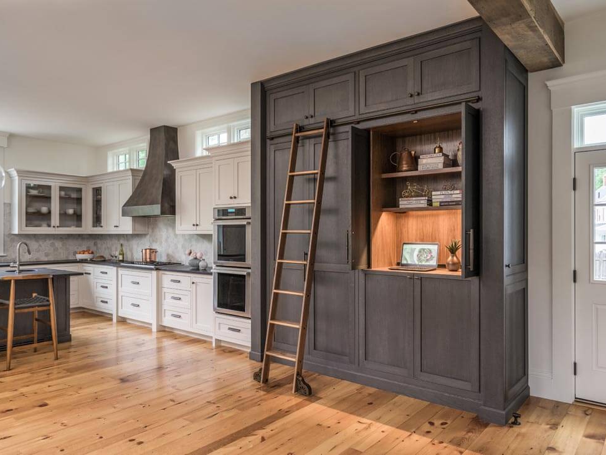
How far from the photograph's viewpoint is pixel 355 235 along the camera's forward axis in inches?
149

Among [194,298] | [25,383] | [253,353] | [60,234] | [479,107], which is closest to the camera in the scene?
[479,107]

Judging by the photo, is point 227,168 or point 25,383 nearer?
point 25,383

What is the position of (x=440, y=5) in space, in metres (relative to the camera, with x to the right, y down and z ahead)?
(0.94, -1.52, 3.11)

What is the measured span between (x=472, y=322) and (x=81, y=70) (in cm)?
415

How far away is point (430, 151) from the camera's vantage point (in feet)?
13.0

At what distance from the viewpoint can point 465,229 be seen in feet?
10.2

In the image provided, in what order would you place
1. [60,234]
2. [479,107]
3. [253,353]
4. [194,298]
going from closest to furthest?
[479,107] < [253,353] < [194,298] < [60,234]

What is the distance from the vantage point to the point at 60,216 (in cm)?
743

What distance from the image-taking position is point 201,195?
228 inches

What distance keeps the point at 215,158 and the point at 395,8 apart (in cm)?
280

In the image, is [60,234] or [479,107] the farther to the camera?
[60,234]

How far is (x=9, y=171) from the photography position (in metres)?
7.02

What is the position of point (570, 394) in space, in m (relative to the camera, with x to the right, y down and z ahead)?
(2.03, 1.27, 3.46)

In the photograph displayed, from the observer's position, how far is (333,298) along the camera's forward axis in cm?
406

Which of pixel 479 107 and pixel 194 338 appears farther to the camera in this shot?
pixel 194 338

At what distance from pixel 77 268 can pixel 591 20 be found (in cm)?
737

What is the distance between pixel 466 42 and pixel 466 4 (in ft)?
1.03

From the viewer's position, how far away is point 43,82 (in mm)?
4649

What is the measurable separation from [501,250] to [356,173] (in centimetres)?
127

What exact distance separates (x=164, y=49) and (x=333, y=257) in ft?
7.62

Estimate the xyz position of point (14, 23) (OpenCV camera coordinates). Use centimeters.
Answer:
(-217, -153, 334)

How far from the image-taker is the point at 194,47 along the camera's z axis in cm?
382
